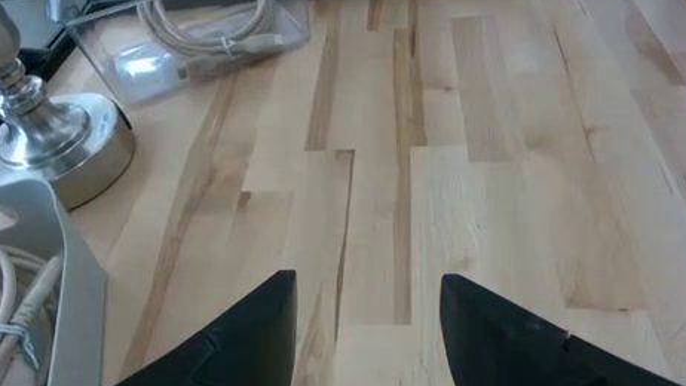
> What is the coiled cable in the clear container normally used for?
A cable like that is normally used to connect devices so they can carry data or power.
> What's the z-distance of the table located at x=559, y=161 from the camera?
14.5 inches
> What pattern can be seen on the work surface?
It has a wood-grain pattern made of light strips with some darker brown streaks.
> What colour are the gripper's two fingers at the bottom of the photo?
Black.
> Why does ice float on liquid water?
Ice floats because it is less dense than liquid water.
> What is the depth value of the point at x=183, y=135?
17.2 inches
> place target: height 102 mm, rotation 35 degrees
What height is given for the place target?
The height given for the place target is 102 mm.
